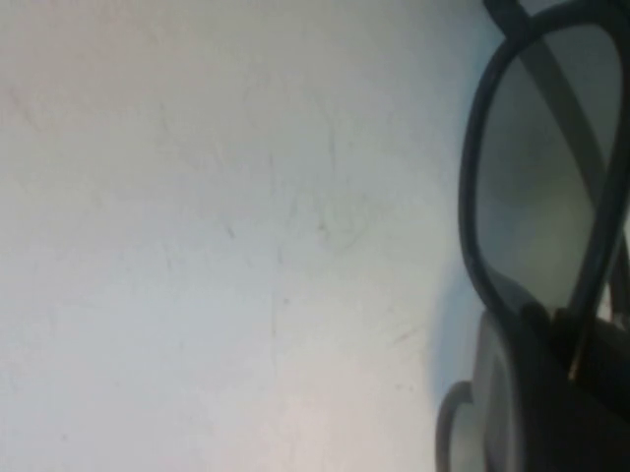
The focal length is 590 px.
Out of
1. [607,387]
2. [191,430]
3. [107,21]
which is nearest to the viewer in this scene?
[607,387]

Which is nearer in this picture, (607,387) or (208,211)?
(607,387)

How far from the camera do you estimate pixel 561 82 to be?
14.1cm

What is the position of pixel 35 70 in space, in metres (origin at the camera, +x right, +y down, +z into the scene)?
(-0.065, -0.041, 0.143)

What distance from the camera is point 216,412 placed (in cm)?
17.8

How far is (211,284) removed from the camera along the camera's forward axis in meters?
0.162

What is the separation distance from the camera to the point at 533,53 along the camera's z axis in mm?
139

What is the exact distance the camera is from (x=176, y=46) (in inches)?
5.47

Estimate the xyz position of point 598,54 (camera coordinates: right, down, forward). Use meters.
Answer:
(0.067, -0.043, 0.138)

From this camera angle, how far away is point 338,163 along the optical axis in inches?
5.85

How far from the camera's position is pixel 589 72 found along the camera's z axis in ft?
0.457

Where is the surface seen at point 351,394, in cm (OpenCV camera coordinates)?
(1.3, 4.5, 17.5)

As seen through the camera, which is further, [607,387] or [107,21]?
[107,21]

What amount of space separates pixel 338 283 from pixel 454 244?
0.033 metres

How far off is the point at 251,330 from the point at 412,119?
7.3 cm

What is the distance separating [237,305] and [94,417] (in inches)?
2.30

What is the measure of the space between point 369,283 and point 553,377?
0.076 m

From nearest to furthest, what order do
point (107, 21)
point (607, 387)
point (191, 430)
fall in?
point (607, 387)
point (107, 21)
point (191, 430)

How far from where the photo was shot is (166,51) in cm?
13.9

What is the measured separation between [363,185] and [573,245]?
0.056 m

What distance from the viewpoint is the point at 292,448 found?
7.18 inches

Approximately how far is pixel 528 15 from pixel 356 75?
1.59 inches
